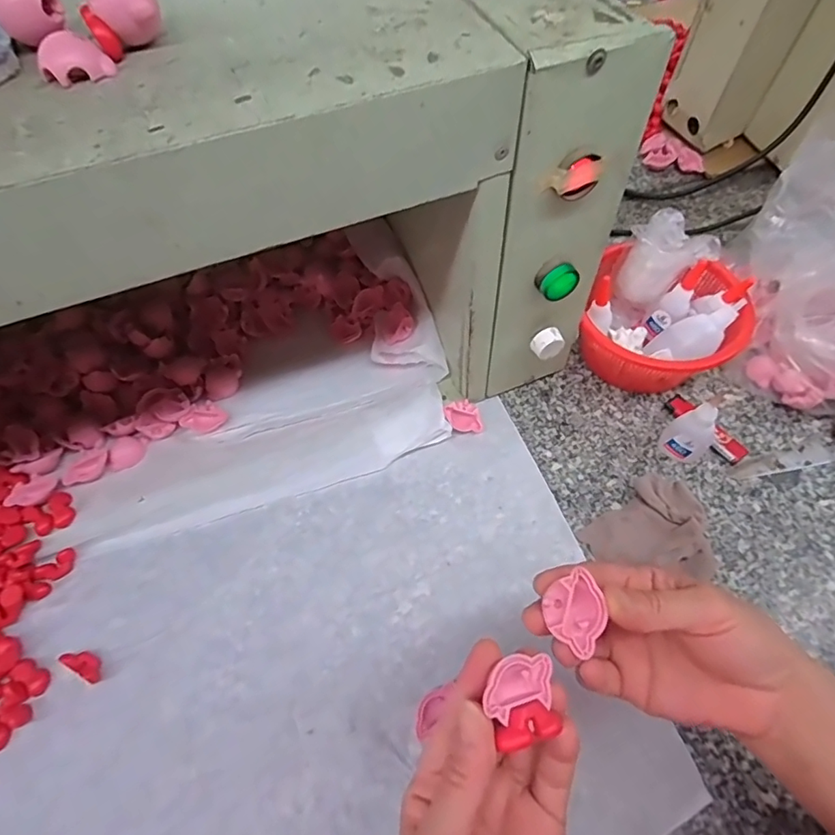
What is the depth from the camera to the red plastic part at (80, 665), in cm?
36.8
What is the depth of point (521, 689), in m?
0.22
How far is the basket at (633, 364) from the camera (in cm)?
47.5
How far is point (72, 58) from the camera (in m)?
0.23
